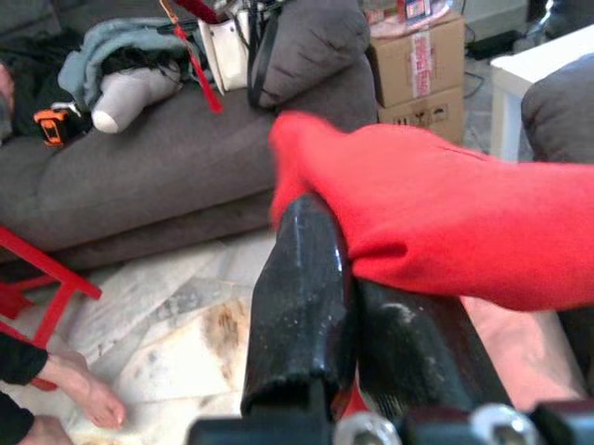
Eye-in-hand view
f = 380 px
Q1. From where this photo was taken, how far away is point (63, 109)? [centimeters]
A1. ~115.9 centimetres

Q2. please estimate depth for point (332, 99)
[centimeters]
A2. ~84.3 centimetres

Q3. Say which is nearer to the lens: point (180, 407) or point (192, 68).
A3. point (180, 407)

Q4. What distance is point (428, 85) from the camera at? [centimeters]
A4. ~102.5 centimetres

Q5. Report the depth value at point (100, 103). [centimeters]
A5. ~86.8 centimetres

